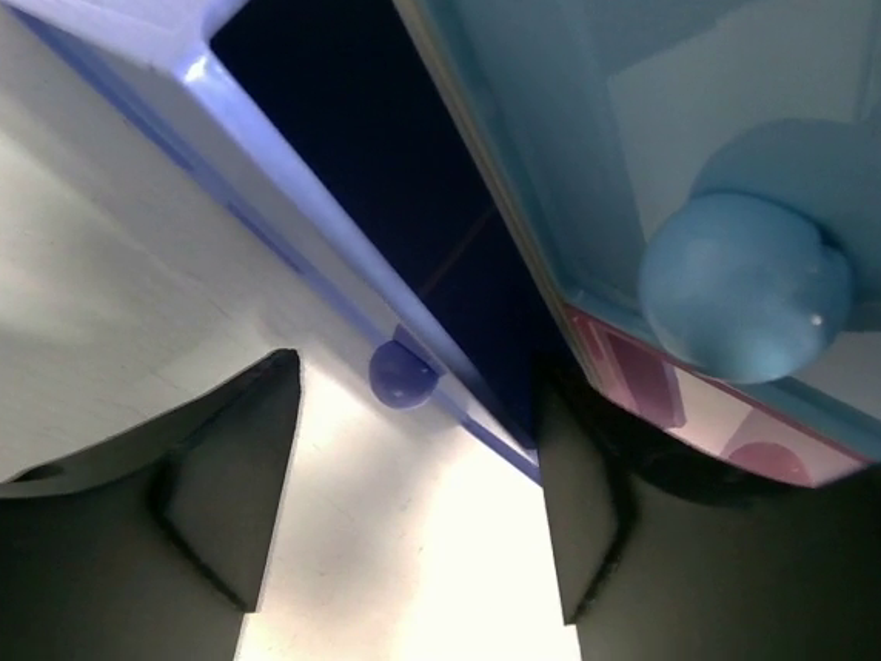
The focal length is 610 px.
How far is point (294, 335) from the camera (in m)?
0.183
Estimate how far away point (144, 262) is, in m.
0.141
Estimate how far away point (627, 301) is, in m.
0.101
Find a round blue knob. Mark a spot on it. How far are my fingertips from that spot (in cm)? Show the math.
Where the fingertips would meet: at (411, 365), depth ≈ 14.9 cm
Round blue knob: at (744, 291), depth ≈ 5.5 cm
Forward = object depth − fingertip depth = 5.5 − 14.9 = -9.4 cm
Right of the fingertips ≈ 3.4 cm
Down from the fingertips ≈ -1.7 cm
Total distance = √(forward² + right² + down²) = √((-9.4)² + 3.4² + (-1.7)²) = 10.1 cm
